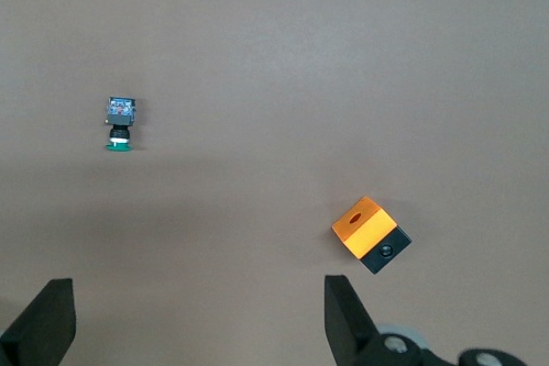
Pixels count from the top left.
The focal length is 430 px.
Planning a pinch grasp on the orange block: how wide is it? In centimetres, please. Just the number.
7
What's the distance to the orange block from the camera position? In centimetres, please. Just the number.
58
